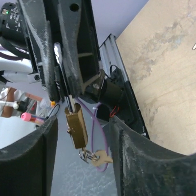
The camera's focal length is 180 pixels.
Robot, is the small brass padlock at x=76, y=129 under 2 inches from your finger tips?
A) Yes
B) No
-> A
